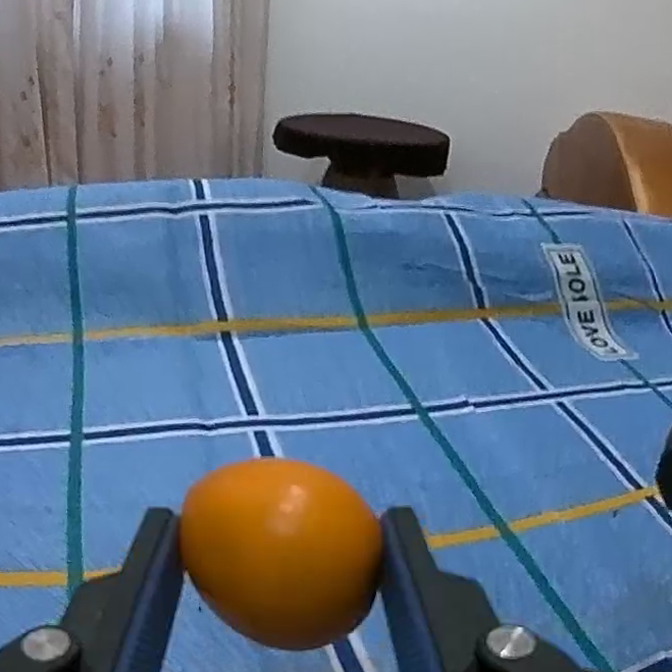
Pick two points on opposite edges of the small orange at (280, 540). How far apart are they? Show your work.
True span: about 3.4 cm
Edge pixels: (280, 459), (280, 648)
Span in pixels = 648 - 459 = 189 px
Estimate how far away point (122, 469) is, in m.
0.239
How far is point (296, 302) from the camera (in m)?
0.344
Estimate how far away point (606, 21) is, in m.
1.866
